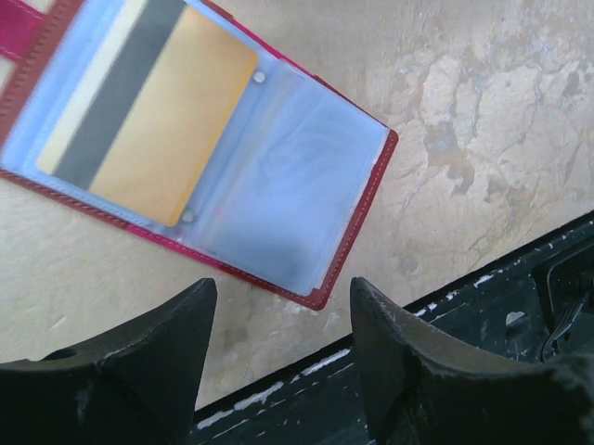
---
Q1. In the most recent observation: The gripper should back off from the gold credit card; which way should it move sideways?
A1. right

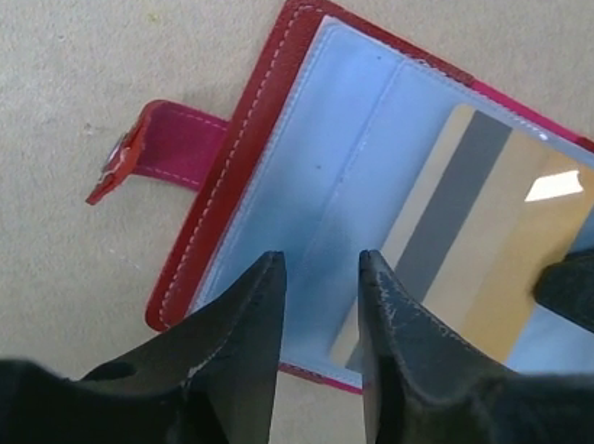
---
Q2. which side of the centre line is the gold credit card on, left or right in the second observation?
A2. right

